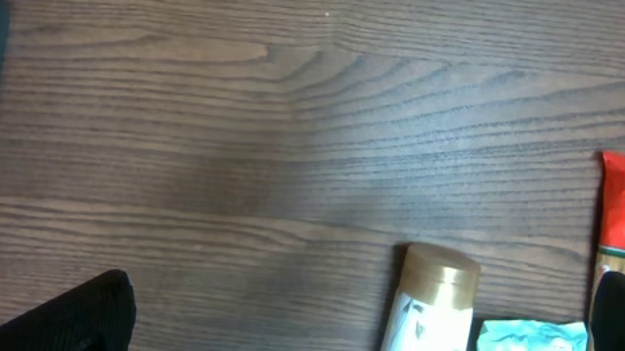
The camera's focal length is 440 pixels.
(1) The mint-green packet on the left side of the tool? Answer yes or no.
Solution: no
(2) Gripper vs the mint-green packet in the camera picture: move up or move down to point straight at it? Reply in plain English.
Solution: Down, toward the mint-green packet.
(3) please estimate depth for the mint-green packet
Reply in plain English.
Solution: Close to 28.3 centimeters.
